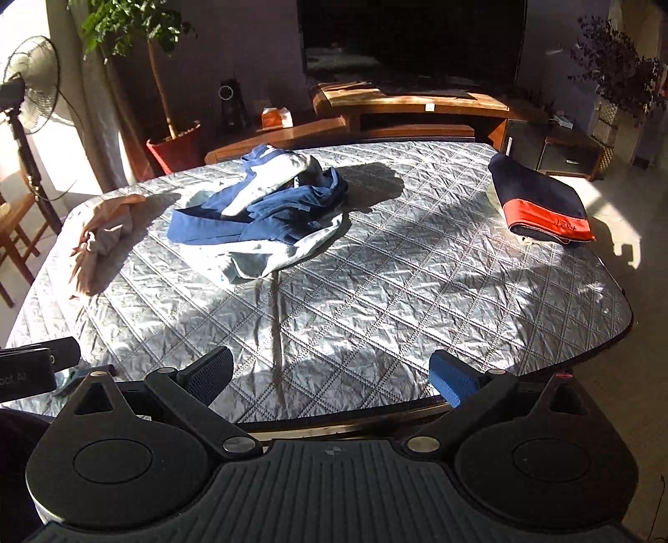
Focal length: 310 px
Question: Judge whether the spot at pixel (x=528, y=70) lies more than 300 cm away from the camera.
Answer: No

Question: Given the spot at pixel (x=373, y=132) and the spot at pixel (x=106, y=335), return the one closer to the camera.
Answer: The spot at pixel (x=106, y=335)

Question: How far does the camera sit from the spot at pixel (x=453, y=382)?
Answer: 11.0 cm

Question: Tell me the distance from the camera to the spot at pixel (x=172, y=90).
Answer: 102.1 cm

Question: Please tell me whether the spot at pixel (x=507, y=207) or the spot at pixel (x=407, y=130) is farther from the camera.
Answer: The spot at pixel (x=407, y=130)

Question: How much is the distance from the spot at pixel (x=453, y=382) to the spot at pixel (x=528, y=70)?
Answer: 203.7 cm

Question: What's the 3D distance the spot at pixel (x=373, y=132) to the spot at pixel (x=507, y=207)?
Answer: 83.0 cm

